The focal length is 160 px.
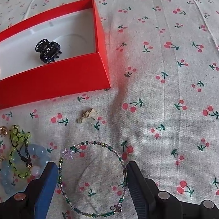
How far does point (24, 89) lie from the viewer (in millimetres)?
147

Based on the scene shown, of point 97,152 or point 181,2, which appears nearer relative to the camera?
point 97,152

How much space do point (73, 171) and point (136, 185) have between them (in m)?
0.076

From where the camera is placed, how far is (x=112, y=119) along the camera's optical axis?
15.2 cm

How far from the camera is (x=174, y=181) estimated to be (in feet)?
0.392

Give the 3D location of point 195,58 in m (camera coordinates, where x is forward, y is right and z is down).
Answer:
(0.155, 0.097, -0.059)

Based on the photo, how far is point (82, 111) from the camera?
16.2cm

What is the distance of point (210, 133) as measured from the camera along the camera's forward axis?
13.0cm

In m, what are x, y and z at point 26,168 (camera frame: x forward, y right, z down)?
(0.148, -0.090, 0.064)

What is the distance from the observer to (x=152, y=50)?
0.168 metres

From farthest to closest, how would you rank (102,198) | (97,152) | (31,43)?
(31,43) > (97,152) > (102,198)

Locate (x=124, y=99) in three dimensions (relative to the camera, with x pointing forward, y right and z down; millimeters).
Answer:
(154, 14, -10)

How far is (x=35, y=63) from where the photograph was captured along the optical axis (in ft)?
0.506

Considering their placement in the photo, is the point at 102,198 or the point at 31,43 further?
the point at 31,43

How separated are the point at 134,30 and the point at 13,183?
0.238m

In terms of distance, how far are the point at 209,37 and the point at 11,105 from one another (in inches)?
10.58

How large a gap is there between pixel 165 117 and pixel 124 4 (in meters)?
0.181

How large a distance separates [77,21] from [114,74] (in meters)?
0.076

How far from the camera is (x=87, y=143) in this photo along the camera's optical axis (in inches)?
5.81

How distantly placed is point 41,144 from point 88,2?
6.68 inches

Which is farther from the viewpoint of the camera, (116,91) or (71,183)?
(116,91)

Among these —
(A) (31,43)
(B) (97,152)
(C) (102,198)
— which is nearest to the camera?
(C) (102,198)

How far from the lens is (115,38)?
18.6 centimetres
